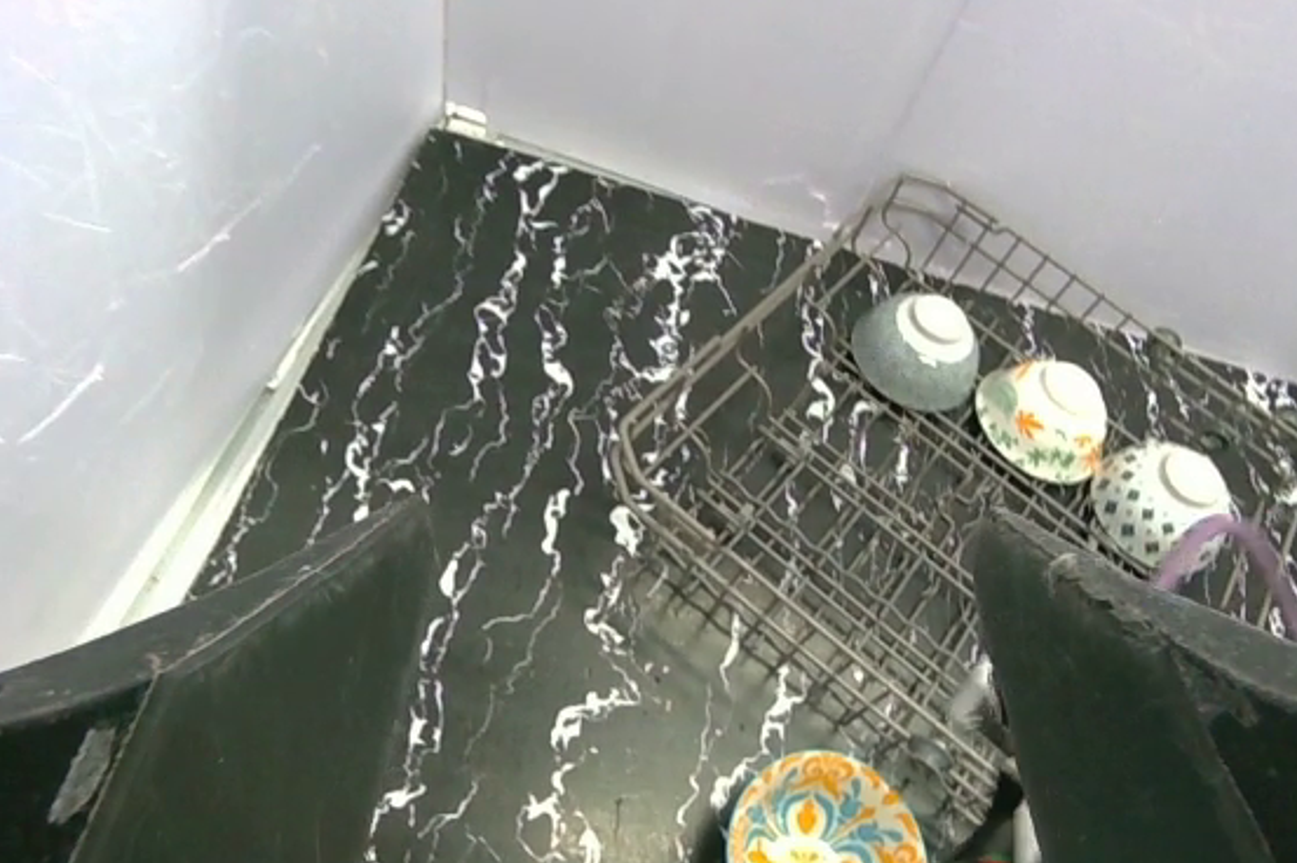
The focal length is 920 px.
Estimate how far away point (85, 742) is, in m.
0.06
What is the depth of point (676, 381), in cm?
71.2
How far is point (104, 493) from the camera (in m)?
0.53
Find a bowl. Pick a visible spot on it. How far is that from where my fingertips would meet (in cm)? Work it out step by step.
Where the fingertips would meet: pixel (701, 525), depth ~ 14.9 cm
Bowl: pixel (826, 845), depth ~ 56.8 cm
Ahead = object depth - fingertip depth = 56.8 - 14.9 = 41.9 cm
Right of the fingertips ~ 7.3 cm
Down from the fingertips ~ 25.3 cm
Distance = sqrt(ahead**2 + right**2 + down**2) = sqrt(41.9**2 + 7.3**2 + 25.3**2) = 49.5 cm
